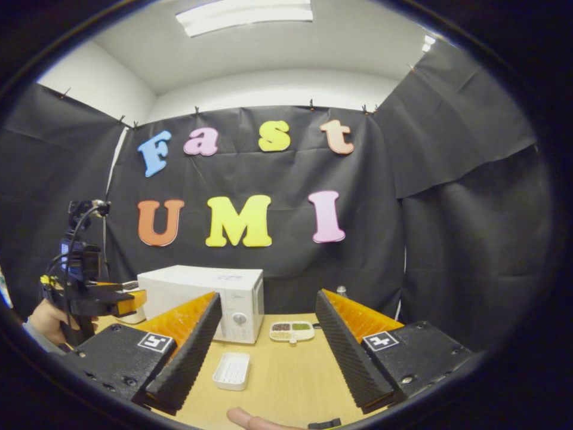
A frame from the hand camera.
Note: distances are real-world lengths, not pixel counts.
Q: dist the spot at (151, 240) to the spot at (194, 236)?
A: Just about 29.2 cm.
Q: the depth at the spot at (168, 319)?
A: Roughly 8.6 cm from the viewpoint.
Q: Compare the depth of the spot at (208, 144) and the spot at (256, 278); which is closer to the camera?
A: The spot at (256, 278) is closer to the camera.
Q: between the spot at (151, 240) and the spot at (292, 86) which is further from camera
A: The farther one is the spot at (292, 86).
